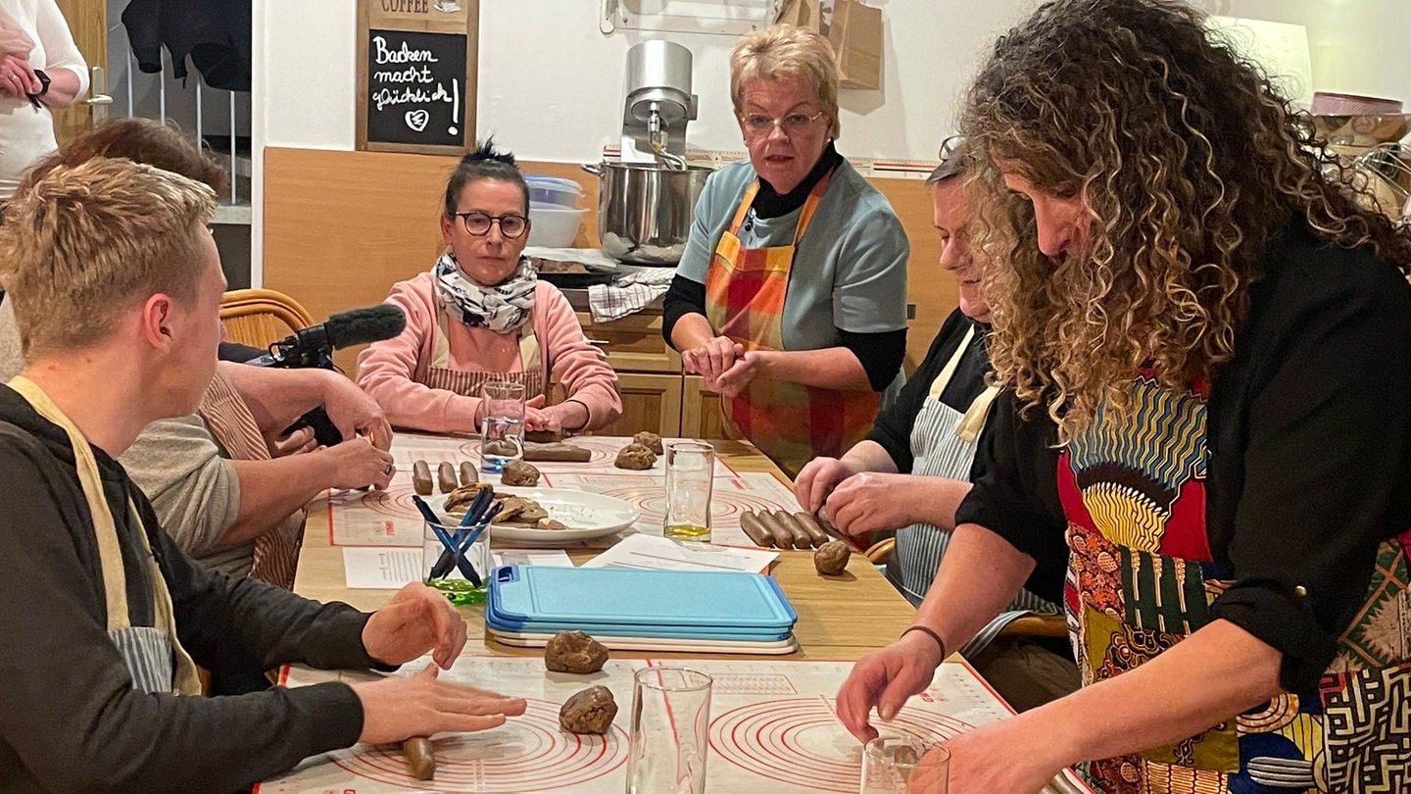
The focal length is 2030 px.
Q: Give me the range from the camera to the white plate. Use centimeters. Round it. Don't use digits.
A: two hundred fifty-nine centimetres
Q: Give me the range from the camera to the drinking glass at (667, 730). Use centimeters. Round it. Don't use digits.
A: one hundred eighty-one centimetres
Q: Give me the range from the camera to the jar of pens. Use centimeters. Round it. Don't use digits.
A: two hundred twenty-four centimetres
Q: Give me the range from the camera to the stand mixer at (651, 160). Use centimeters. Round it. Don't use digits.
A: four hundred twenty-eight centimetres
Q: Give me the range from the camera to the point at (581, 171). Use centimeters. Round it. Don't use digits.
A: four hundred thirty-four centimetres
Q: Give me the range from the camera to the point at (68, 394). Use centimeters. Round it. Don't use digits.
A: one hundred ninety-eight centimetres
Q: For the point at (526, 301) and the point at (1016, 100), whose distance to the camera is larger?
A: the point at (526, 301)
